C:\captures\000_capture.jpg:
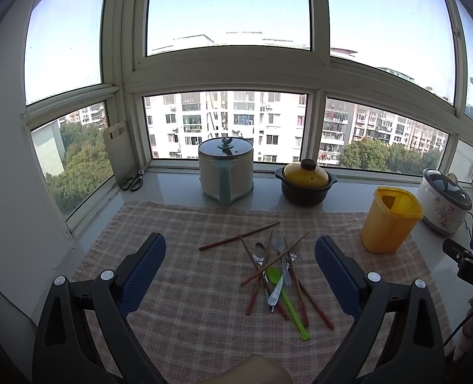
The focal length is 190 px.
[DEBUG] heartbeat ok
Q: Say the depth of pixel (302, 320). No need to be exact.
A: 28cm.
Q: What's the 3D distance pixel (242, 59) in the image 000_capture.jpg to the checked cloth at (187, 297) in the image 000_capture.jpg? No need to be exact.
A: 65cm.
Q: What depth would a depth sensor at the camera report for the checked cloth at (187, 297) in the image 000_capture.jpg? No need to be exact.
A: 33cm.
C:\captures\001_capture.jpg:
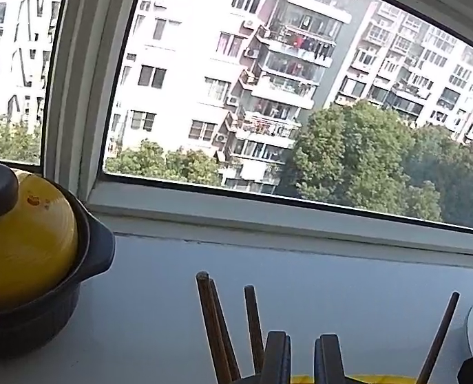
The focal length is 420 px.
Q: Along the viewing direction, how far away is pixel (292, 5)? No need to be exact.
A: 41cm.
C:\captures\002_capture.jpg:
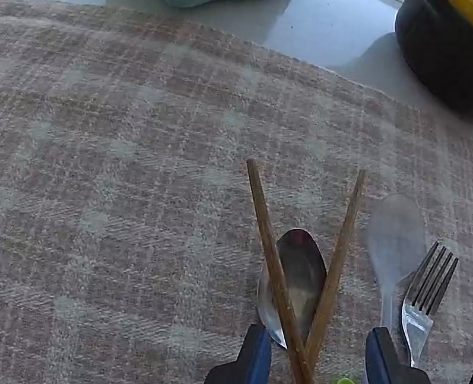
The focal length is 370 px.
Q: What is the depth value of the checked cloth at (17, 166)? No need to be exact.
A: 15cm.
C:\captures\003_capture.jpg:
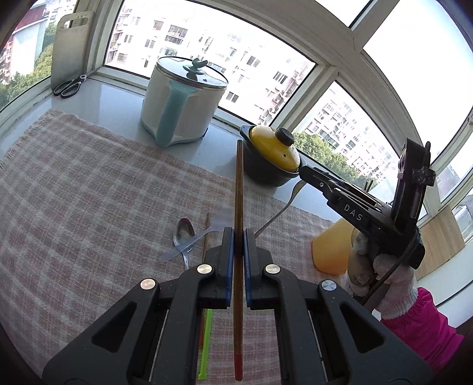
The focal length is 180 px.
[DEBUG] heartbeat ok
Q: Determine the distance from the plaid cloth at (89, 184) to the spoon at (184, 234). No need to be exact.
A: 18cm.
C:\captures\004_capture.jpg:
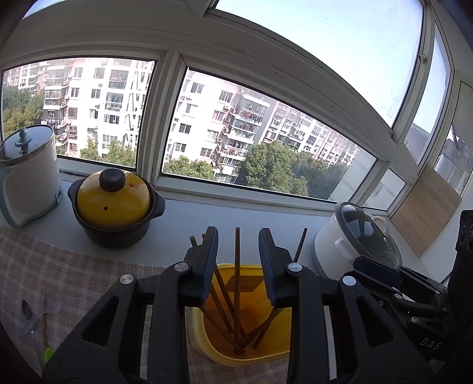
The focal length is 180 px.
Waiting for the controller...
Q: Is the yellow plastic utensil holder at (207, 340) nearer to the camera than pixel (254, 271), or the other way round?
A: The yellow plastic utensil holder at (207, 340).
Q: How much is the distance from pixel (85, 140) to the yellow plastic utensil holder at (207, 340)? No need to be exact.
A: 51cm.
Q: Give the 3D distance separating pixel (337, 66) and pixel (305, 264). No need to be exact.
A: 57cm.
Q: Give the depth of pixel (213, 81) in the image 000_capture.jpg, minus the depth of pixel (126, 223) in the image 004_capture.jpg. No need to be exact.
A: 30cm.
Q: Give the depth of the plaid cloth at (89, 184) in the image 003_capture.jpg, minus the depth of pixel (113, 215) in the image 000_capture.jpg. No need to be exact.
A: -30cm.
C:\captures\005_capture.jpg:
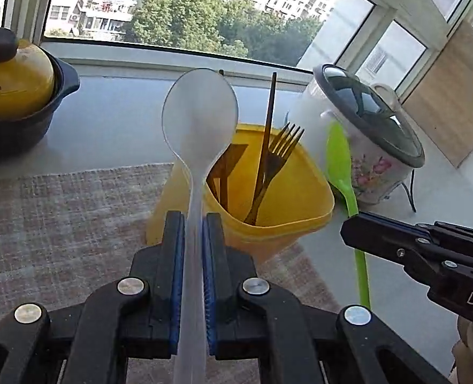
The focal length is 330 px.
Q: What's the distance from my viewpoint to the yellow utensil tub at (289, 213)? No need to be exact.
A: 35cm.
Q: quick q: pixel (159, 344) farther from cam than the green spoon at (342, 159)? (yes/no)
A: No.
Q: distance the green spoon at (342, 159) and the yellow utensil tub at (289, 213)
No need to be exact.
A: 16cm.
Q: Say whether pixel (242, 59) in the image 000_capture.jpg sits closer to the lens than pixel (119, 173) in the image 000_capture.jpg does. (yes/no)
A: Yes.
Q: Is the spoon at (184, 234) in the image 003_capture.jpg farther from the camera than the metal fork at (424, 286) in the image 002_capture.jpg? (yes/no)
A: Yes.
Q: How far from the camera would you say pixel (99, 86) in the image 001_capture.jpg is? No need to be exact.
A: 38cm.
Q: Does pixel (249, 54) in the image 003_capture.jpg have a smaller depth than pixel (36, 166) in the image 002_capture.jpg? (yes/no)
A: No.
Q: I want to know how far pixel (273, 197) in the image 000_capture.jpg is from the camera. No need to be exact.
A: 60cm.
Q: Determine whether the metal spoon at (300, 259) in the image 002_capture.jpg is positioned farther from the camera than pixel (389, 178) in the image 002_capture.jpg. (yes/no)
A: No.
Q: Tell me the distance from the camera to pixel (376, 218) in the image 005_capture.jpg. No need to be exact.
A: 19cm.
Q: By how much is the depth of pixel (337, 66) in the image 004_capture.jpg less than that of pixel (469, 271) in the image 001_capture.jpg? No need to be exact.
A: 21cm.
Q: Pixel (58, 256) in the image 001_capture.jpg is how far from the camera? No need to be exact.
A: 28cm.
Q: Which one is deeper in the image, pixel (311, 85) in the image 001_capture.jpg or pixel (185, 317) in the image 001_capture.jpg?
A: Pixel (311, 85) in the image 001_capture.jpg.
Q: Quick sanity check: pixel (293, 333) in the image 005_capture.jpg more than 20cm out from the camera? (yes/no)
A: No.
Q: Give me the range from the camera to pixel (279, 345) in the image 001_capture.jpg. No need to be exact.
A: 11cm.
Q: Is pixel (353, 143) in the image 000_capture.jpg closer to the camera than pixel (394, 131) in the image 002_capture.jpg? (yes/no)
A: No.
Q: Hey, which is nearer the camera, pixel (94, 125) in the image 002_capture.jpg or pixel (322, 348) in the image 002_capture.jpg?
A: Pixel (322, 348) in the image 002_capture.jpg.
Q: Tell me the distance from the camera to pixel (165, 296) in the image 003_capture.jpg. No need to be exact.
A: 6cm.
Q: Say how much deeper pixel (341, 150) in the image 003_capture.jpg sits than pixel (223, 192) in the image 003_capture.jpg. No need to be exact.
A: 26cm.
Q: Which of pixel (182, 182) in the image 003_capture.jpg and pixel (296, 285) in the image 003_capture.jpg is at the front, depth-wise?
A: Pixel (296, 285) in the image 003_capture.jpg.
